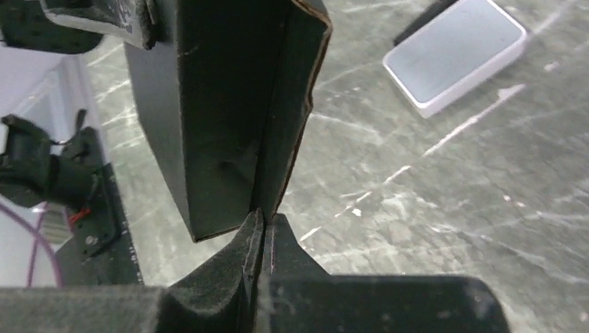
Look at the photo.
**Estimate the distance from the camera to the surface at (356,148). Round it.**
38 cm

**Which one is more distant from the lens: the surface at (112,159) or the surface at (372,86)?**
the surface at (112,159)

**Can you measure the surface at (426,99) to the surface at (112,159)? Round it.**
42 cm

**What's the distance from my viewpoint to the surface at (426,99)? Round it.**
34 cm

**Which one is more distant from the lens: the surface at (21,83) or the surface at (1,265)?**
the surface at (21,83)

